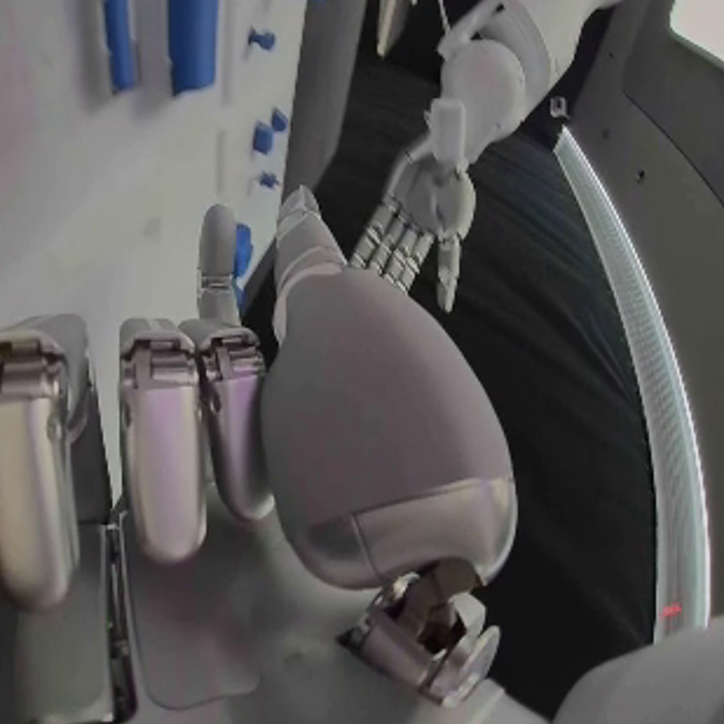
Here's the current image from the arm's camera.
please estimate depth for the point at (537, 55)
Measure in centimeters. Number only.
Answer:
24.9
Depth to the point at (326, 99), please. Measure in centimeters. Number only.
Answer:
49.0
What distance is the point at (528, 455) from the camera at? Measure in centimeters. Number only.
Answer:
98.0
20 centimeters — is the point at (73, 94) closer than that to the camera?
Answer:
Yes
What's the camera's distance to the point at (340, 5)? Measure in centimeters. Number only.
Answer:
36.0
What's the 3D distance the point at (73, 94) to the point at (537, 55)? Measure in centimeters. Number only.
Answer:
39.9
